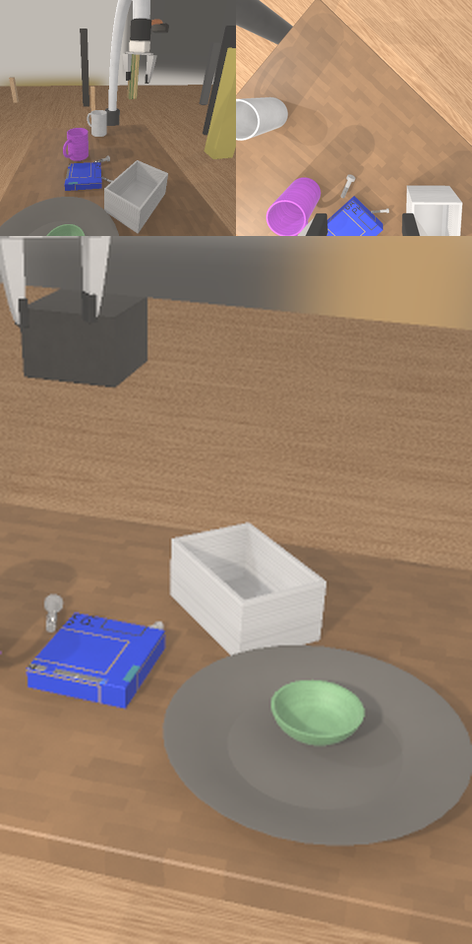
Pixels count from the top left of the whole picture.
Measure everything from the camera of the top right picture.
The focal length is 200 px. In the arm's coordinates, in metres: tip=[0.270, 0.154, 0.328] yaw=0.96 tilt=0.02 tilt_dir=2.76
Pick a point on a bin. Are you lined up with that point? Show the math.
Bin: at (435, 214)
Going straight down, the gripper lands at: (372, 140)
Error right in the picture ≈ 0.143 m
Error up in the picture ≈ -0.173 m
Picture right, in the arm's axes = (cos(yaw), sin(yaw)) = (cos(0.96), sin(0.96)) = (0.574, 0.819)
Picture up, in the arm's axes = (-sin(yaw), cos(yaw)) = (-0.819, 0.574)
Move = error right × picture right + error up × picture up = 0.143 × (0.574, 0.819) + (-0.173) × (-0.819, 0.574) = (0.224, 0.018) m
Goal = tip + move = (0.270, 0.154) + (0.224, 0.018) = (0.494, 0.172) m
Length of the move = √(0.224² + 0.018²) = 0.225 m
Lined up (within 0.02 m)? 0.225 ≥ 0.02, so no
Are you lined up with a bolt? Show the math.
Bolt: at (348, 185)
Going straight down, the gripper lands at: (372, 140)
Error right in the picture ≈ -0.054 m
Error up in the picture ≈ -0.097 m
Picture right, in the arm's axes = (cos(yaw), sin(yaw)) = (cos(0.96), sin(0.96)) = (0.574, 0.819)
Picture up, in the arm's axes = (-sin(yaw), cos(yaw)) = (-0.819, 0.574)
Move = error right × picture right + error up × picture up = -0.054 × (0.574, 0.819) + (-0.097) × (-0.819, 0.574) = (0.048, -0.100) m
Goal = tip + move = (0.270, 0.154) + (0.048, -0.100) = (0.318, 0.054) m
Length of the move = √(0.048² + (-0.100)²) = 0.111 m
Lined up (within 0.02 m)? 0.111 ≥ 0.02, so no
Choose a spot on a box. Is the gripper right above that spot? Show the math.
Box: at (354, 221)
Going straight down, the gripper lands at: (372, 140)
Error right in the picture ≈ -0.040 m
Error up in the picture ≈ -0.176 m
Picture right, in the arm's axes = (cos(yaw), sin(yaw)) = (cos(0.96), sin(0.96)) = (0.574, 0.819)
Picture up, in the arm's axes = (-sin(yaw), cos(yaw)) = (-0.819, 0.574)
Move = error right × picture right + error up × picture up = -0.040 × (0.574, 0.819) + (-0.176) × (-0.819, 0.574) = (0.121, -0.134) m
Goal = tip + move = (0.270, 0.154) + (0.121, -0.134) = (0.391, 0.020) m
Length of the move = √(0.121² + (-0.134)²) = 0.181 m
Lined up (within 0.02 m)? 0.181 ≥ 0.02, so no
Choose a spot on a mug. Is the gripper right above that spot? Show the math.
Mug: at (289, 213)
Going straight down, the gripper lands at: (372, 140)
Error right in the picture ≈ -0.174 m
Error up in the picture ≈ -0.149 m
Picture right, in the arm's axes = (cos(yaw), sin(yaw)) = (cos(0.96), sin(0.96)) = (0.574, 0.819)
Picture up, in the arm's axes = (-sin(yaw), cos(yaw)) = (-0.819, 0.574)
Move = error right × picture right + error up × picture up = -0.174 × (0.574, 0.819) + (-0.149) × (-0.819, 0.574) = (0.022, -0.228) m
Goal = tip + move = (0.270, 0.154) + (0.022, -0.228) = (0.292, -0.074) m
Length of the move = √(0.022² + (-0.228)²) = 0.229 m
Lined up (within 0.02 m)? 0.229 ≥ 0.02, so no
